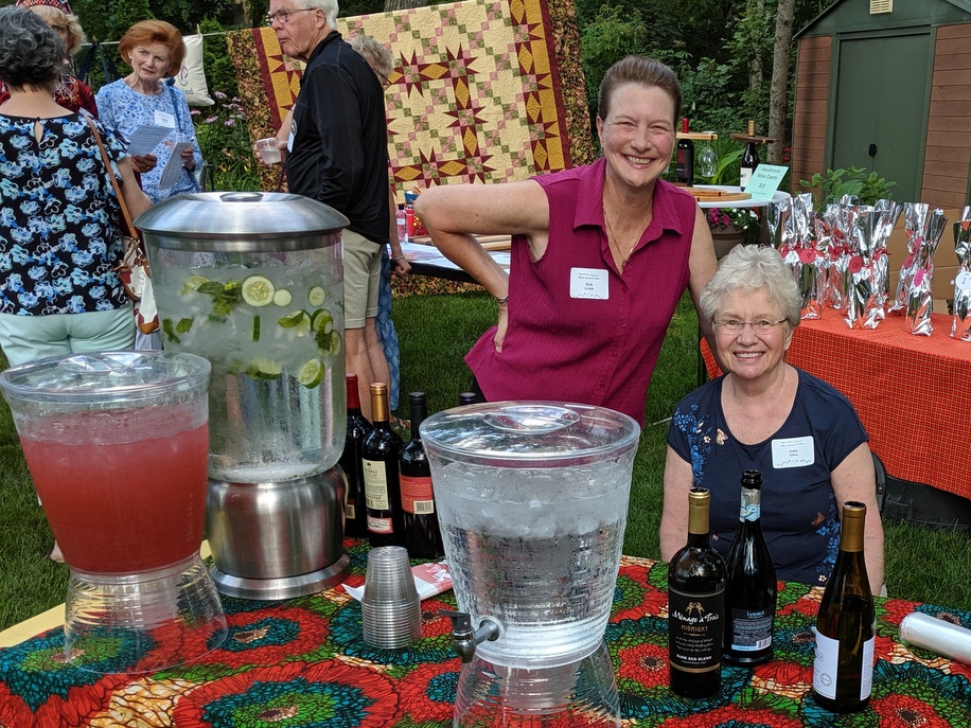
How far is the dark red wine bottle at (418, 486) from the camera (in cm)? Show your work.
Edge pixels: (409, 393), (428, 560)
True size ≈ 31.1 cm
Size in pixels = √((428 - 409)² + (560 - 393)²) = 168 px
Focal length ≈ 970 px
Distance from the camera = focal length × true size / size in pixels = 970 × 31.1 / 168 = 179.6 cm
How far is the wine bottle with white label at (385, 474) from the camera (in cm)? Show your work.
Edge pixels: (379, 382), (383, 545)
True size ≈ 30.4 cm
Size in pixels = √((383 - 379)² + (545 - 382)²) = 163 px
Distance from the camera = focal length × true size / size in pixels = 970 × 30.4 / 163 = 180.9 cm
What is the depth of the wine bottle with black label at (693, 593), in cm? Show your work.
Edge pixels: (697, 488), (697, 698)
True size ≈ 28.6 cm
Size in pixels = 698 - 488 = 210 px
Distance from the camera = focal length × true size / size in pixels = 970 × 28.6 / 210 = 132.1 cm
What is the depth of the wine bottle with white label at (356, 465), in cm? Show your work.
Edge pixels: (357, 376), (349, 537)
True size ≈ 31.6 cm
Size in pixels = √((357 - 349)² + (537 - 376)²) = 161 px
Distance from the camera = focal length × true size / size in pixels = 970 × 31.6 / 161 = 190.4 cm
